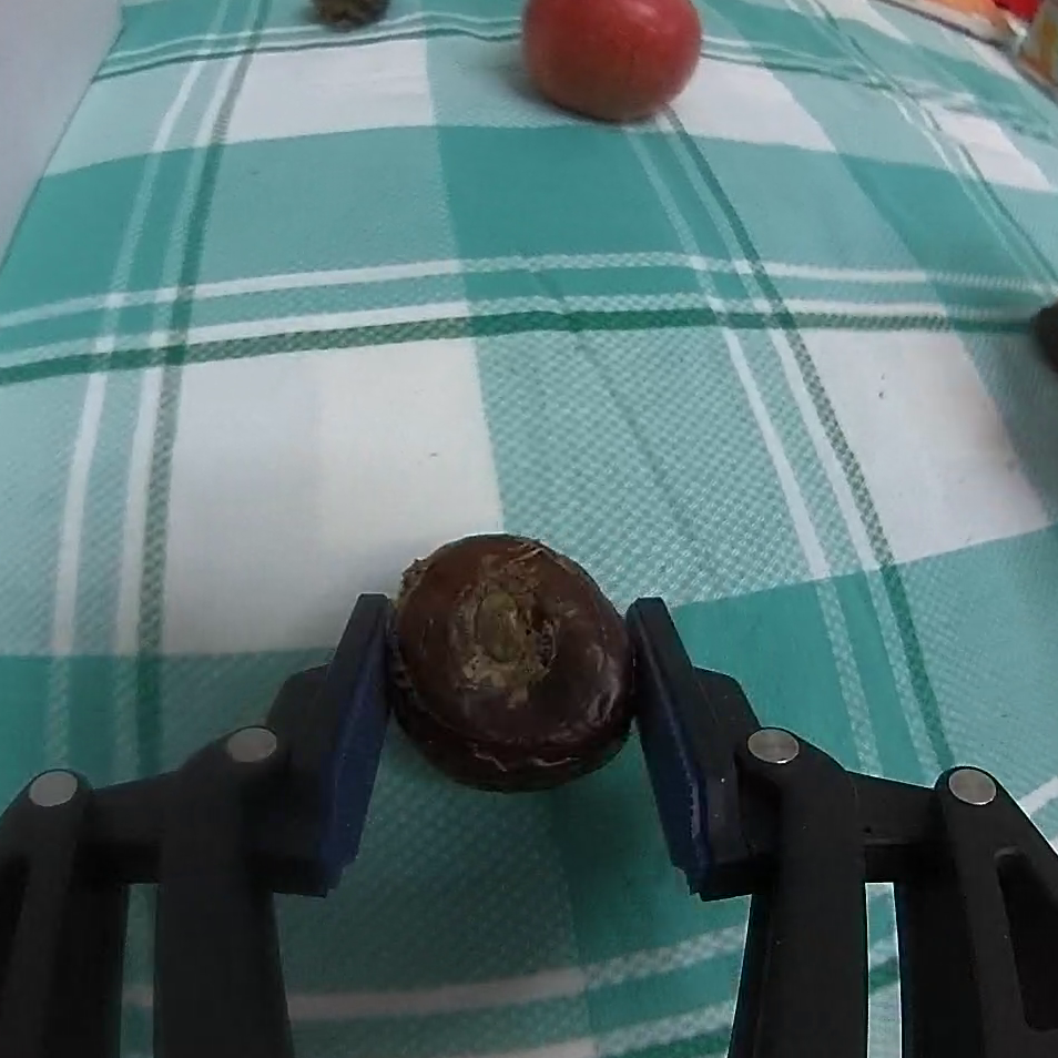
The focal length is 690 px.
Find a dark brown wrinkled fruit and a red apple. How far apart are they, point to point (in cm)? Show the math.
Dark brown wrinkled fruit: pixel (512, 668), depth ≈ 9.6 cm
Red apple: pixel (611, 38), depth ≈ 20.2 cm
Offset across the image ≈ 17.3 cm
Depth offset = 20.2 - 9.6 = 10.6 cm
Straight-line distance = √(offset across the image² + depth offset²) = √(17.3² + 10.6²) = 20.3 cm
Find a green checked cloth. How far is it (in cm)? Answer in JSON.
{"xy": [327, 307], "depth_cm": 17.6}
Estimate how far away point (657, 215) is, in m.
0.208
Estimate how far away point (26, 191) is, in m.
0.191
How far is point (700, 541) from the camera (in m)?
0.150
